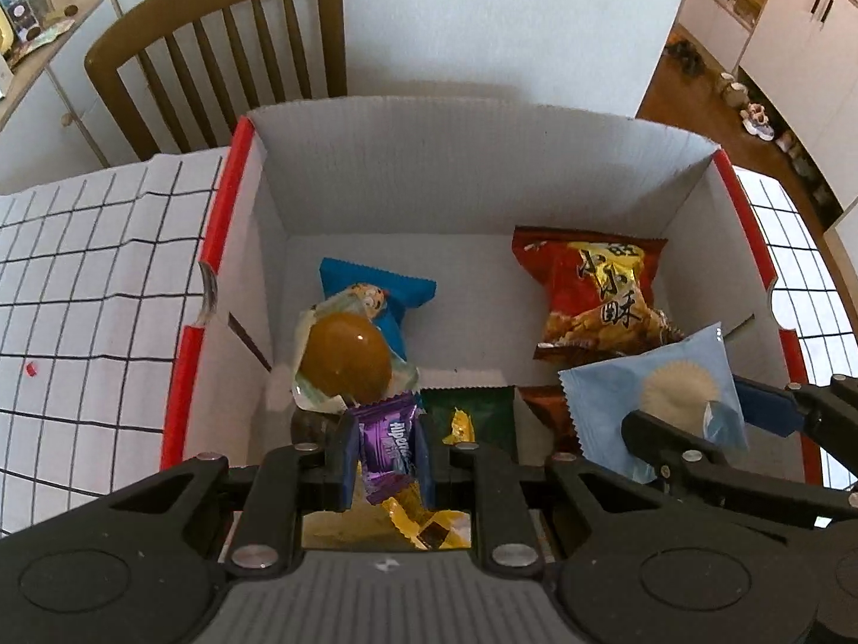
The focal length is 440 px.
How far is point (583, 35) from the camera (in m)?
0.82
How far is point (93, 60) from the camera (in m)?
0.47
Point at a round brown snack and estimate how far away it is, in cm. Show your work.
Position in the image: (346, 359)
Opposite edges: (306, 345), (391, 369)
Span in the image = sqrt((391 - 306)^2 + (369 - 345)^2) = 88 px
True span ≈ 4.0 cm
Distance = focal length * true span / span in the image = 440 * 4.0 / 88 = 20.0 cm
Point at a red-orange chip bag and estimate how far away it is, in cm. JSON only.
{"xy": [592, 276], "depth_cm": 22.3}
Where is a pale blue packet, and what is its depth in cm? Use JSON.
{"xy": [605, 391], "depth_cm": 17.1}
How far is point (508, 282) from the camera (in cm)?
27.8
